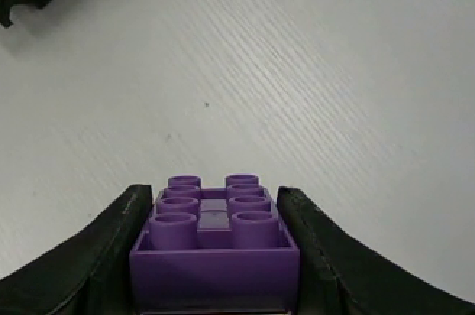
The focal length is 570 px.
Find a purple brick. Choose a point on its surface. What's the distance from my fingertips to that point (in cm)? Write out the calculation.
Where the fingertips would meet: at (213, 199), depth ≈ 14.9 cm
Purple brick: at (239, 266), depth ≈ 10.5 cm
Ahead = object depth - fingertip depth = 10.5 - 14.9 = -4.4 cm
Right of the fingertips ≈ 0.5 cm
Down from the fingertips ≈ 0.6 cm
Straight-line distance = √(ahead² + right² + down²) = √((-4.4)² + 0.5² + 0.6²) = 4.5 cm
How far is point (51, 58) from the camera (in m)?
0.390
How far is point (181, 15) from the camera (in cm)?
38.9
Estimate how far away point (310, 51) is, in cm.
37.0
